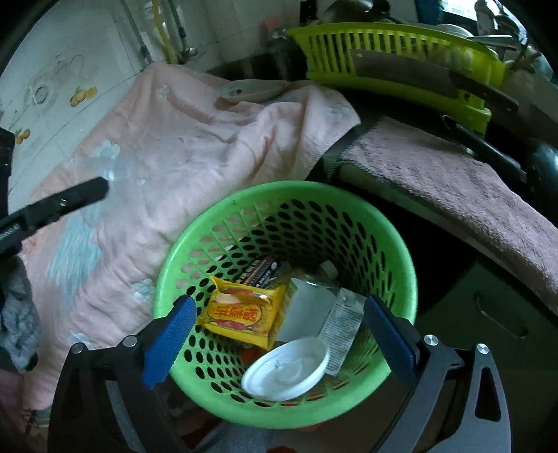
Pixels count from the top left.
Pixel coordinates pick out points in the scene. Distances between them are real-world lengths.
distance from pixel 358,385 to pixel 170,286 is roughly 22 centimetres
Of pixel 148,180 and pixel 170,286, the shallower in depth is pixel 170,286.
Of the pair pixel 358,385 and pixel 188,98, the one farther out is pixel 188,98.
Between pixel 366,245 and pixel 333,390, the one that comes first in depth is pixel 333,390.
Relative to the camera, pixel 209,206 sits at a depth of 27 centimetres.
The actual distance between pixel 366,245 and pixel 148,180 is close to 35 centimetres.
